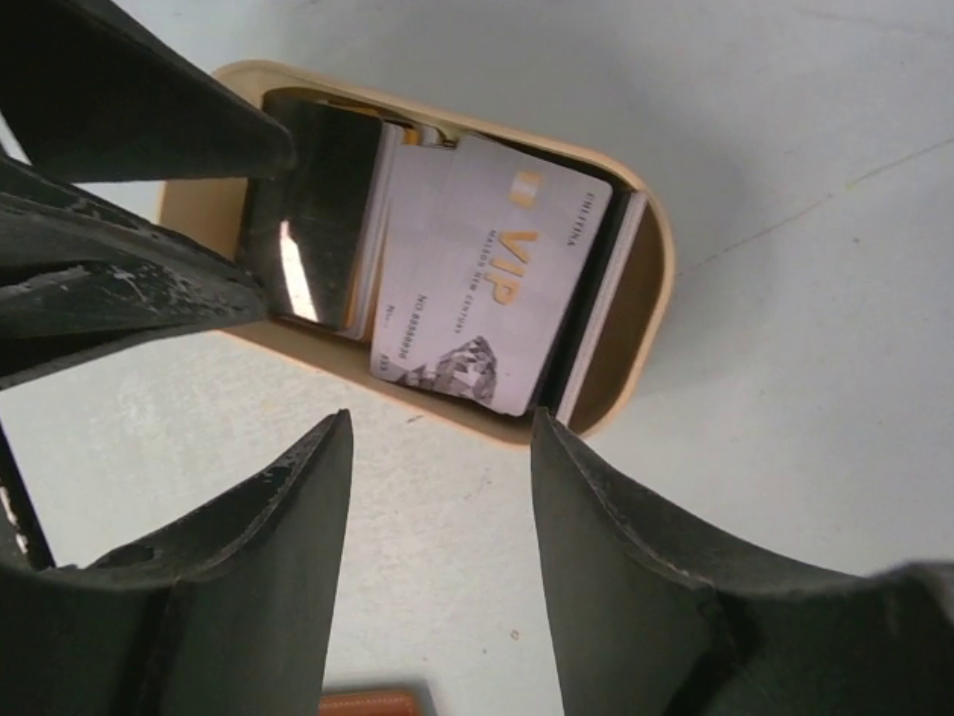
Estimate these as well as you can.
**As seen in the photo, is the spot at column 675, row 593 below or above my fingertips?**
Below.

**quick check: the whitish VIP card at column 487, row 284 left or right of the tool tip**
Right.

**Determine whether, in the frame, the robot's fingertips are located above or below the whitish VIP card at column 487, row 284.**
Below.

